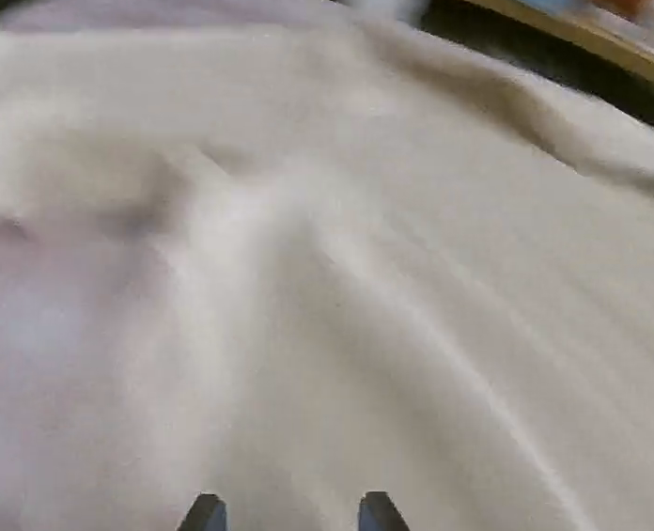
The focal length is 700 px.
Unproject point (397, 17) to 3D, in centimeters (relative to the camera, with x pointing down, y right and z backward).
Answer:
(-17.7, 5.1, -48.0)

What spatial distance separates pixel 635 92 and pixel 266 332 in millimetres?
393

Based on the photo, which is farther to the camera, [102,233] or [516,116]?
[516,116]

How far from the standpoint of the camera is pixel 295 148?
318 millimetres

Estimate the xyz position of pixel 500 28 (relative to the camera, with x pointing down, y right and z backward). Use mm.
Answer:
(-176, 128, -489)

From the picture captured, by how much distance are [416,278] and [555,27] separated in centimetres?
28.5

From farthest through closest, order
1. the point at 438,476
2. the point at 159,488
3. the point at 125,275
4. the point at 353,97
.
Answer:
the point at 353,97
the point at 125,275
the point at 438,476
the point at 159,488

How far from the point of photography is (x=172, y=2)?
1.407 feet

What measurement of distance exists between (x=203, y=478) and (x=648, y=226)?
0.27 meters

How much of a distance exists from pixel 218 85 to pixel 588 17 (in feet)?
0.93

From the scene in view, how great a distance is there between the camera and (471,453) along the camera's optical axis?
21.1 cm

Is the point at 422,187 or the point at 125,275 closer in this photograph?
the point at 125,275

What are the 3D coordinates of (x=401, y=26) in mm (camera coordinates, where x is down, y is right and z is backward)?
(-161, 51, -453)

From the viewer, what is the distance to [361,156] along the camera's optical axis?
32.3cm

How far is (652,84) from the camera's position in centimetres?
48.0

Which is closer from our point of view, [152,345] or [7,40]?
[152,345]

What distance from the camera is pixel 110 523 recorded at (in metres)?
0.17

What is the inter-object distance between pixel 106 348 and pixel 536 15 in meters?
0.38

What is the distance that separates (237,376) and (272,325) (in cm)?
2.4

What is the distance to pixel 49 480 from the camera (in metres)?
0.17

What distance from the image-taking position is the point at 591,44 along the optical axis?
45.7 cm

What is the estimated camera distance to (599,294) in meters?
0.29

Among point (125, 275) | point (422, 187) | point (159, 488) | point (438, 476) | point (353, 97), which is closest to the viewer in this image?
point (159, 488)
